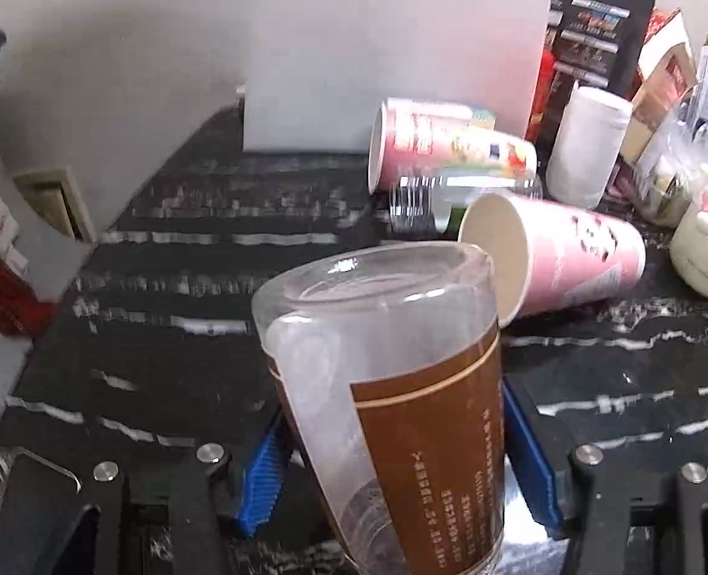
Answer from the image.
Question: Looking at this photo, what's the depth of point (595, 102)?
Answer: 29.8 centimetres

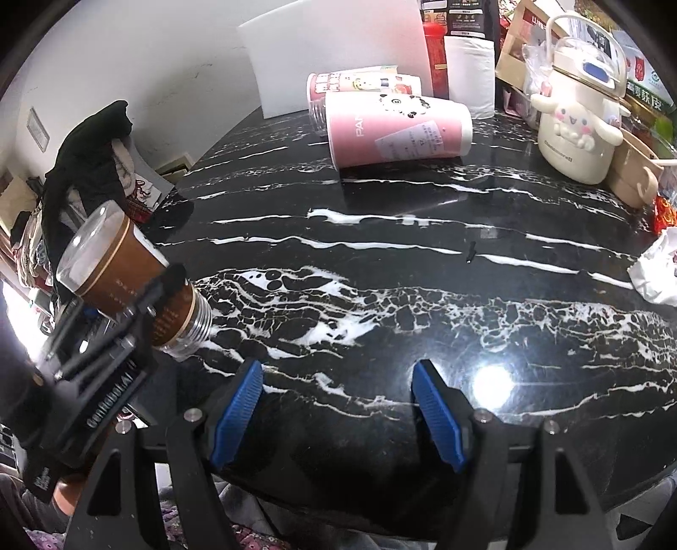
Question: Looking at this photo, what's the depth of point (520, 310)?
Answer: 13.8 centimetres

